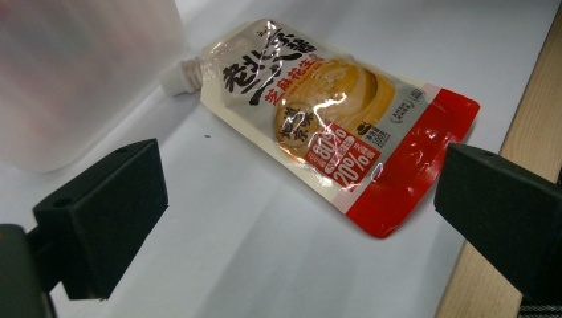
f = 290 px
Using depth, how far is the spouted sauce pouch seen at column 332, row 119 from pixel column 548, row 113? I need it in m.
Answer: The straight-line distance between the spouted sauce pouch seen at column 332, row 119 and pixel column 548, row 113 is 0.12 meters.
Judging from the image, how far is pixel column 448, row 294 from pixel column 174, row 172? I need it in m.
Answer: Between pixel column 448, row 294 and pixel column 174, row 172, the distance is 0.15 meters.
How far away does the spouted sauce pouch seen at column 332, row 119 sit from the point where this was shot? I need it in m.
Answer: Looking through the camera, the spouted sauce pouch seen at column 332, row 119 is about 0.14 meters away.
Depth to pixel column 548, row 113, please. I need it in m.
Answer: Pixel column 548, row 113 sits 0.16 meters from the camera.
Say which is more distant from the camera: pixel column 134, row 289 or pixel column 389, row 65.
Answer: Of the pair pixel column 134, row 289 and pixel column 389, row 65, the one farther out is pixel column 389, row 65.
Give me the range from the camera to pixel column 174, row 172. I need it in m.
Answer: The distance from the camera to pixel column 174, row 172 comes out to 0.16 meters.
